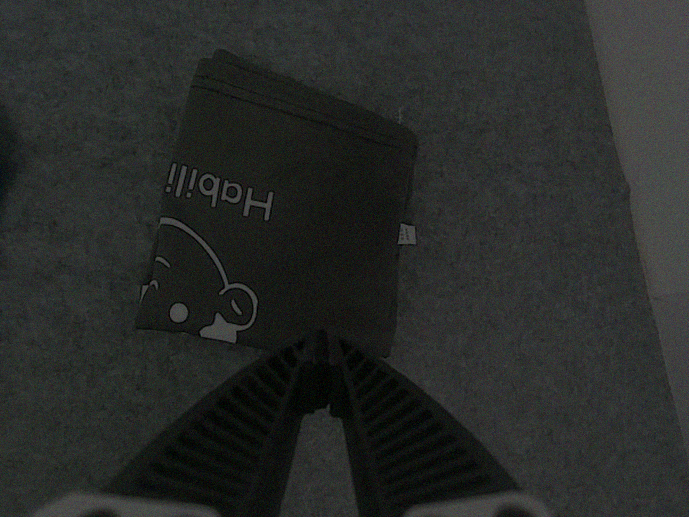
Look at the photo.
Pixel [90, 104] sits 32 centimetres from the camera.
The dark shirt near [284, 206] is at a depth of 33 centimetres.
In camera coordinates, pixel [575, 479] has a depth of 39 centimetres.
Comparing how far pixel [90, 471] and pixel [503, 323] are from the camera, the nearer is pixel [90, 471].
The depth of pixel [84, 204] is 31 centimetres.
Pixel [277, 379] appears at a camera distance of 11 centimetres.
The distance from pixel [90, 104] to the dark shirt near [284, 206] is 13 centimetres.
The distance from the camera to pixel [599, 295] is 42 centimetres.
